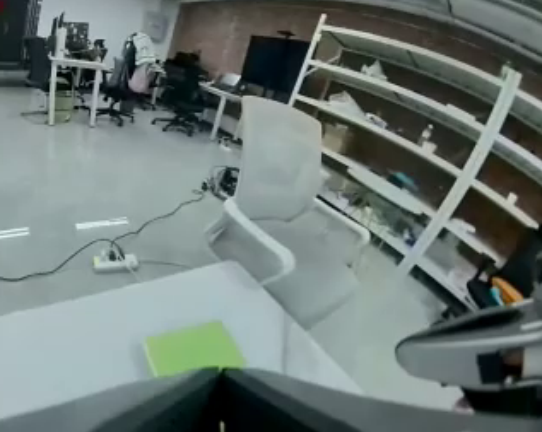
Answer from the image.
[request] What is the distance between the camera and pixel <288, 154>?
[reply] around 91.7 cm
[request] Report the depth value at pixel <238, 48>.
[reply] around 424.3 cm
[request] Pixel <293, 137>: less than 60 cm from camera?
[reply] no
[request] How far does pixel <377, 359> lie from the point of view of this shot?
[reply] around 123.9 cm
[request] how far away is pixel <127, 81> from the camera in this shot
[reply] around 271.2 cm
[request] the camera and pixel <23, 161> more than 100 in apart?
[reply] no
